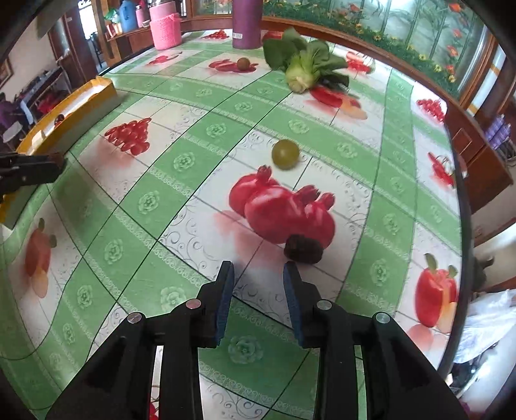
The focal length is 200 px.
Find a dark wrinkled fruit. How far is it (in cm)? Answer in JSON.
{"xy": [303, 247], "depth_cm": 13.2}
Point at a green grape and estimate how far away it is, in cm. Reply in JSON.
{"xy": [284, 153], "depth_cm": 15.5}
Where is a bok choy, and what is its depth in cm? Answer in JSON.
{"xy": [303, 66], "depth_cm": 20.6}
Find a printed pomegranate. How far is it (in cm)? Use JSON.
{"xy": [284, 213], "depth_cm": 15.1}
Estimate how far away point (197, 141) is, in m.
0.179
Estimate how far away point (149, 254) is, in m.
0.131
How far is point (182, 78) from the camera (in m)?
0.244
